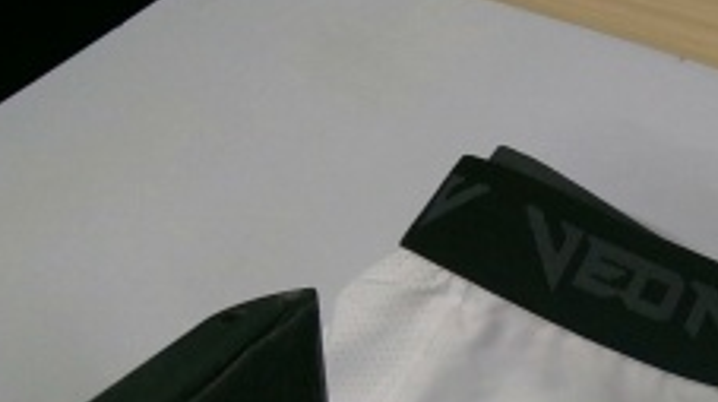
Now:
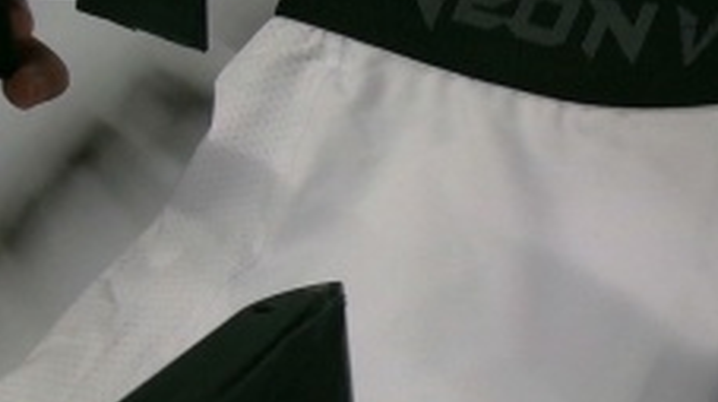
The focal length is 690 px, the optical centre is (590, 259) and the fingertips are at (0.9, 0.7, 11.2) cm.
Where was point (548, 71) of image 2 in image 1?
[655, 343]
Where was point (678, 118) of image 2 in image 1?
out of view
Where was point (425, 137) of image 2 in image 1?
[536, 382]
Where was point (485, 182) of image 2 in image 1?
out of view
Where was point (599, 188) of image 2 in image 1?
out of view
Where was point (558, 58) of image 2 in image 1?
[663, 333]
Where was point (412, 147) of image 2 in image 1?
[523, 389]
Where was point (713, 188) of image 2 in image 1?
out of view
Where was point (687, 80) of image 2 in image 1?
out of view
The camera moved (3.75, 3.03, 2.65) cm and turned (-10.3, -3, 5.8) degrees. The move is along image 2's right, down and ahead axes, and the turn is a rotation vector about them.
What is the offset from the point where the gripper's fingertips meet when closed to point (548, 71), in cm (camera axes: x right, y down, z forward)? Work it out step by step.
Match in image 1: (655, 343)
Lens distortion: small
With the camera's turn undone = (655, 343) rotated by (10.3, 3, -5.8) degrees = (693, 210)
Disparity in x = 693 − 548 = 145 px
Pixels from centre = 693 − 590 = 103 px
Depth = (focal length × move right − pixels from centre × move ahead) ÷ disparity = (690 × 3.75 − 103 × 2.65) ÷ 145 = (2587.5 − 272.95) ÷ 145 = 2314.55 ÷ 145 = 16.0 cm
Right of the camera = (x − centre x) × depth ÷ focal length = (548 − 590) × 16.0 ÷ 690 = -1.0 cm
Down from the camera = (y − centre y) × depth ÷ focal length = (71 − 259) × 16.0 ÷ 690 = -4.4 cm
Offset = (right, down, depth) − fingertips = (-1.0, -4.4, 16.0) − (0.9, 0.7, 11.2) = (-1.9, -5.1, 4.8) cm
Between the fingers? no
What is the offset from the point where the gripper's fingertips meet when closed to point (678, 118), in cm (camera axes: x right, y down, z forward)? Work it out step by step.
Match in image 1: out of view, so can't triangulate
Estimated depth ≈ 14.2 cm
Right of the camera = (x − centre x) × depth ÷ focal length = (678 − 590) × 14.2 ÷ 690 = 1.8 cm
Down from the camera = (y − centre y) × depth ÷ focal length = (118 − 259) × 14.2 ÷ 690 = -2.9 cm
Offset = (right, down, depth) − fingertips = (1.8, -2.9, 14.2) − (0.9, 0.7, 11.2) = (0.9, -3.6, 3.0) cm
Between the fingers? no
